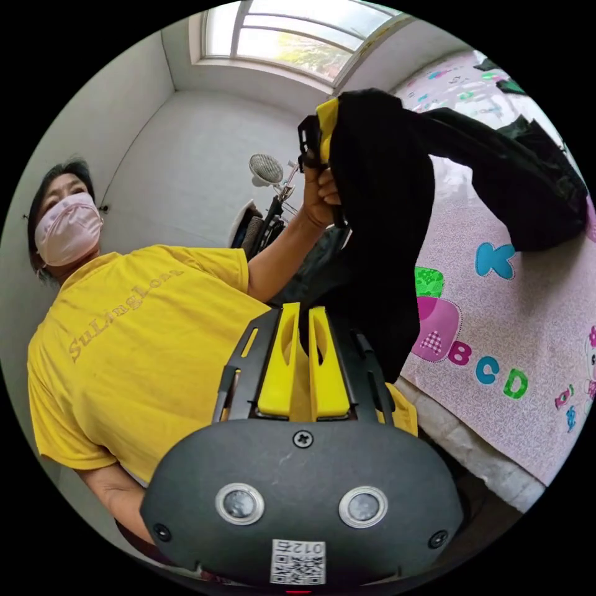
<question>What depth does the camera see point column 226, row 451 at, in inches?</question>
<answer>1.5</answer>
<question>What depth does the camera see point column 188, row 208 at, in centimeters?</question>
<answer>153.3</answer>
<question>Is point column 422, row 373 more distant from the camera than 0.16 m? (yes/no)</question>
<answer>yes</answer>
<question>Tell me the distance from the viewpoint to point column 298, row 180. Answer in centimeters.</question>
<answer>169.4</answer>
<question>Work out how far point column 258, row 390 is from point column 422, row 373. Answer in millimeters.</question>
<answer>365</answer>
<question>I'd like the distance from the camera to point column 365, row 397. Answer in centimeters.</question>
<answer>6.0</answer>
